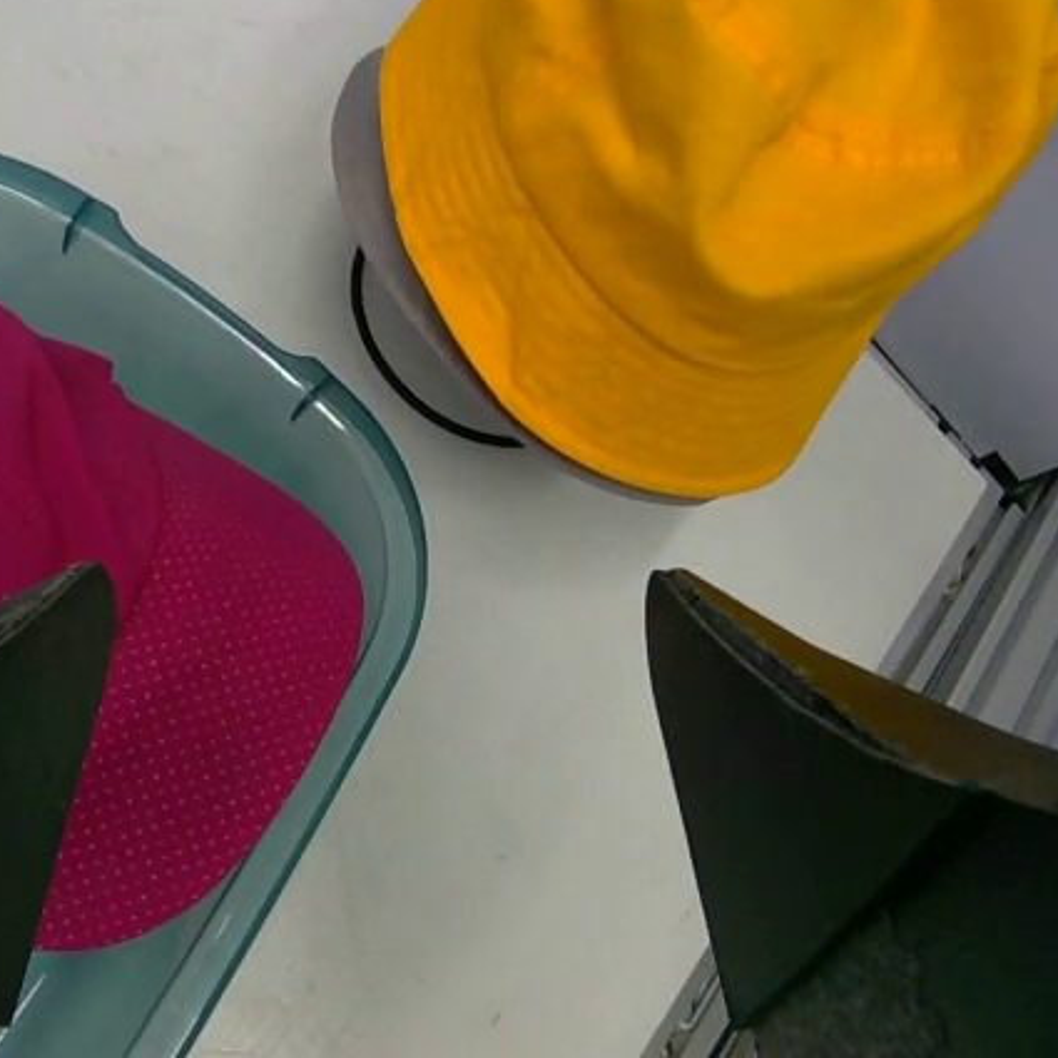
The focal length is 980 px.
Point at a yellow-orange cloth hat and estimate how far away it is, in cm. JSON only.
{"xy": [705, 100], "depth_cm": 23.9}
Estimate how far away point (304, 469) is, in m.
0.35
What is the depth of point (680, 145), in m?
0.24
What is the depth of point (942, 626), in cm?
52.4
